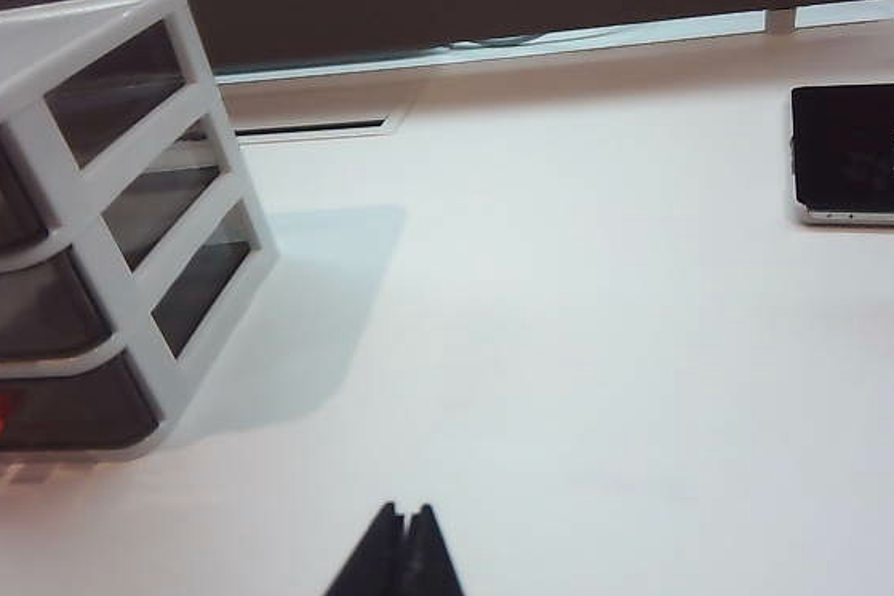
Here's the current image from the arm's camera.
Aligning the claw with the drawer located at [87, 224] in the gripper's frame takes 14 centimeters to the left and 5 centimeters down.
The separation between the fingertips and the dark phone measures 40 centimeters.
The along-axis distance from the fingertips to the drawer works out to 18 centimeters.
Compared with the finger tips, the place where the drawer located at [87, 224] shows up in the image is higher.
